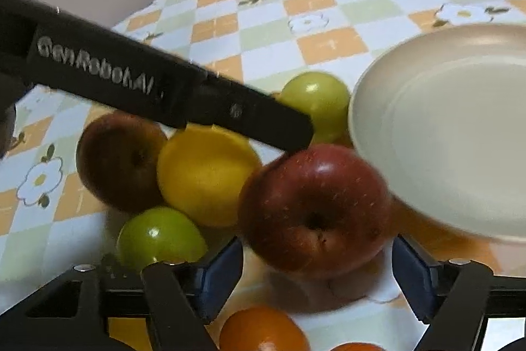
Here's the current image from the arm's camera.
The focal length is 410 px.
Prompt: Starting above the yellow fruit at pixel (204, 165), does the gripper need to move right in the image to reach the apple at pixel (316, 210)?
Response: yes

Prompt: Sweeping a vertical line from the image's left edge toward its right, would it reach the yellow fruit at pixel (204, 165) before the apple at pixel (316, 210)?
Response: yes

